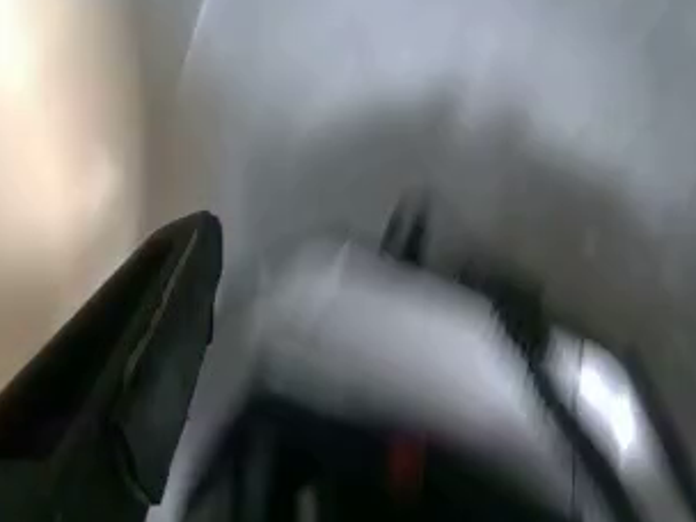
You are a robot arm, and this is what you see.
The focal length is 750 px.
<question>Where along the depth axis is point (665, 53), counting from the camera? (Unit: cm) A rough figure will do. Don't use digits.</question>
<answer>Sixty-three centimetres.</answer>
<question>What's the camera's distance to point (172, 122)? (Unit: cm) A rough figure will do. Don't use digits.</question>
<answer>Eighty-nine centimetres.</answer>
<question>Tell me which of point (436, 76) and point (667, 85) is more distant from the lens.</question>
<answer>Point (436, 76).</answer>
<question>How far is point (678, 339) to point (436, 76)? (Unit: cm) A rough figure will do. Don't use digits.</question>
<answer>Thirty-five centimetres.</answer>
